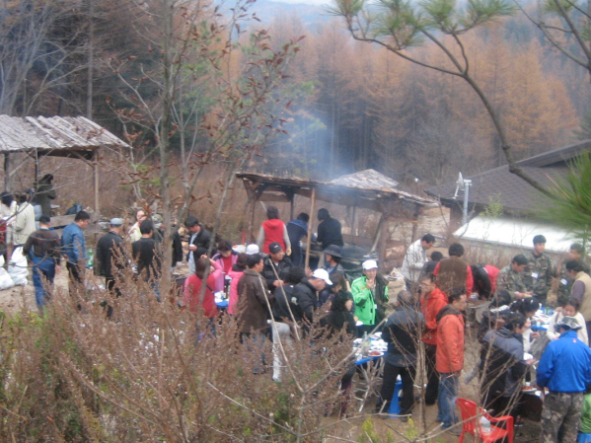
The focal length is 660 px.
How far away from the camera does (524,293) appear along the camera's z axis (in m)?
8.64

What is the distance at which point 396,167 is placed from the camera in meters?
38.7

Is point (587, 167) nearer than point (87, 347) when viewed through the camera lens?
Yes

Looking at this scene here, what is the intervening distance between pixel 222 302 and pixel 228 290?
12.9 inches

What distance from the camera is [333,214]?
71.3 feet

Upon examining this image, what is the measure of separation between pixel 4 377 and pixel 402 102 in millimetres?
38648

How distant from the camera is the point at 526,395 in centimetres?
631

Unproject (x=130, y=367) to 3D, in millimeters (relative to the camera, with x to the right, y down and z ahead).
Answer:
(-655, 583, 2696)

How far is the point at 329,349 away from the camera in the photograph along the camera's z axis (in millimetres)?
4029

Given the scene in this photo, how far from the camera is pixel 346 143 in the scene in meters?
44.0

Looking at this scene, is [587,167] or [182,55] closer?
[587,167]

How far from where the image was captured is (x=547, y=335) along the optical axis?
682 centimetres

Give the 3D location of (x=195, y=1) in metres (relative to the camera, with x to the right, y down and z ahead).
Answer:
(-0.87, -1.93, 5.90)

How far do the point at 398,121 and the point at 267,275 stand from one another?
34082 mm

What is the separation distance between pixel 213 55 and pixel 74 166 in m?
14.8

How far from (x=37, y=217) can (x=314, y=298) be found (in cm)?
856

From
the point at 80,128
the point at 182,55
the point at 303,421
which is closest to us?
the point at 303,421

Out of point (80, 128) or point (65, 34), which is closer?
point (80, 128)

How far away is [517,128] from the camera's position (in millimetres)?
35588

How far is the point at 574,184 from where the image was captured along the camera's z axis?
7.21 ft

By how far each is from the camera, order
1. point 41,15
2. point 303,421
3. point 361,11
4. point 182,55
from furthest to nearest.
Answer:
point 41,15, point 182,55, point 361,11, point 303,421

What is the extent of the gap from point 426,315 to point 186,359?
3743 millimetres

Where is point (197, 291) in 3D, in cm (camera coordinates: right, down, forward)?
(-91, 66, 629)
